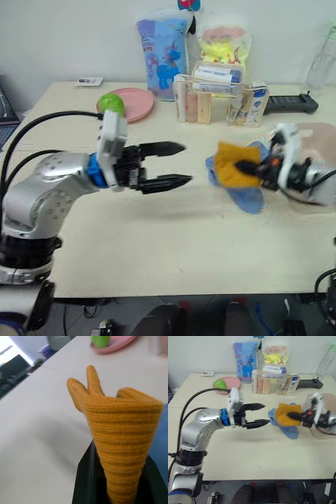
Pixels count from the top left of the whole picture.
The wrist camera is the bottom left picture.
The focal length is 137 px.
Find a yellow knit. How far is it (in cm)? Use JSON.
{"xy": [123, 437], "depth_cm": 5.1}
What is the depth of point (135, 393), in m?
0.07
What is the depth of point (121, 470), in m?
0.05
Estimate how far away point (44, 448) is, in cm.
31.2
